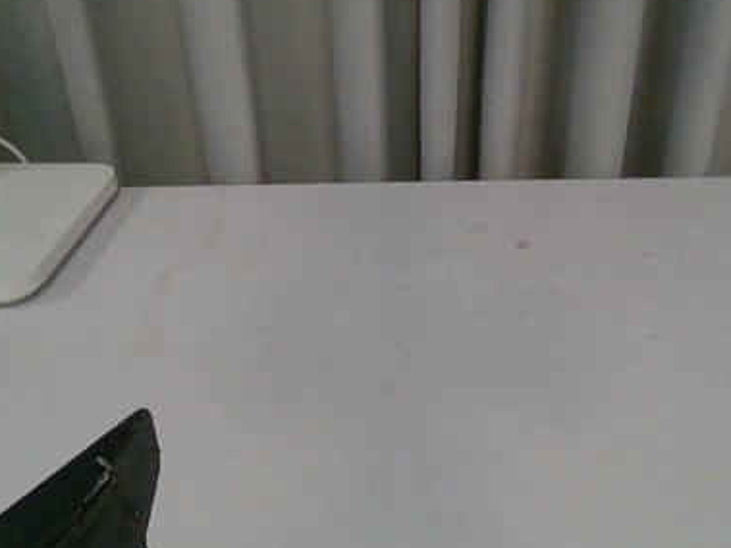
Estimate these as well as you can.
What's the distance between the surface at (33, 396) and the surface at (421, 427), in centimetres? approximately 19.2 cm
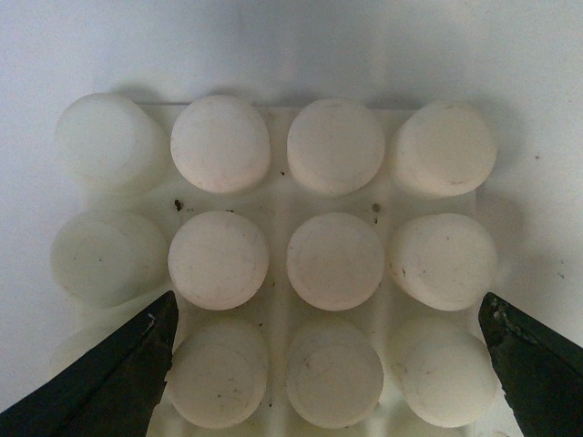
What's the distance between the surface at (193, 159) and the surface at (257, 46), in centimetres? approximately 5.7 cm
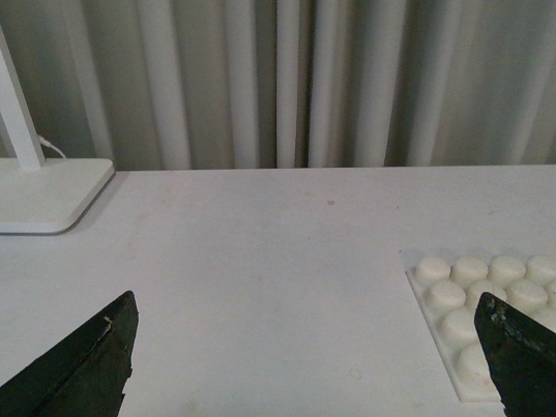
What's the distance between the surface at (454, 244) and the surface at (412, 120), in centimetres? approximately 22.2 cm
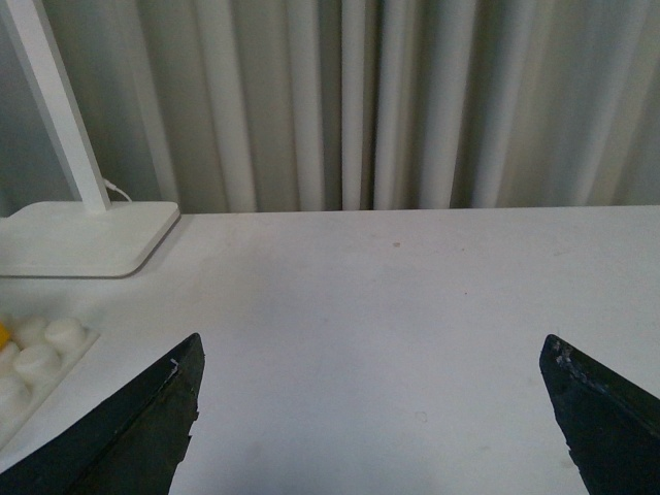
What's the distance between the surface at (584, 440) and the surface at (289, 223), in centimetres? approximately 50.1 cm
